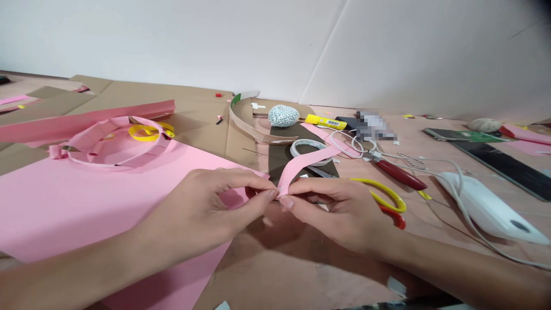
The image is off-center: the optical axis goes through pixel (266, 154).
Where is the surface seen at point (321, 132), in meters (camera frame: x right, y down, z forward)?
(0.151, -0.081, 0.376)

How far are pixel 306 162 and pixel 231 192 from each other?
12.3 cm

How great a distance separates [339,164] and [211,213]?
0.918 feet

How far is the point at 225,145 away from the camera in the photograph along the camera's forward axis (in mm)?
273

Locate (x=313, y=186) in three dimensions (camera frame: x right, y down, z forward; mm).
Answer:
(48, 44, 140)

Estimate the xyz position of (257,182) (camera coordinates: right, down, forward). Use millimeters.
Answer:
(-9, 38, 137)

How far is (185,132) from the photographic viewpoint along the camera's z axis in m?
0.279

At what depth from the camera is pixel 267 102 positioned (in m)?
0.454

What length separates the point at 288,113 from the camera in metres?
0.317

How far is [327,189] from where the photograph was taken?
135mm

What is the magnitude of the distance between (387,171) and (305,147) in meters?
0.188

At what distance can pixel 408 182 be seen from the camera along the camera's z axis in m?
0.274

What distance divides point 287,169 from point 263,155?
105mm

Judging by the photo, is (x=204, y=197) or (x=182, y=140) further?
(x=182, y=140)

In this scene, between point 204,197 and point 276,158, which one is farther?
point 276,158

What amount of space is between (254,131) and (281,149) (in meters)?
0.077

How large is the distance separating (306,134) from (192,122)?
0.929ft

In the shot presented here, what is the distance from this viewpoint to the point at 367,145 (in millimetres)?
366

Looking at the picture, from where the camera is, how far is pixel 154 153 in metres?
0.208

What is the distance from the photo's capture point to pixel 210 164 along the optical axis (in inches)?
9.00
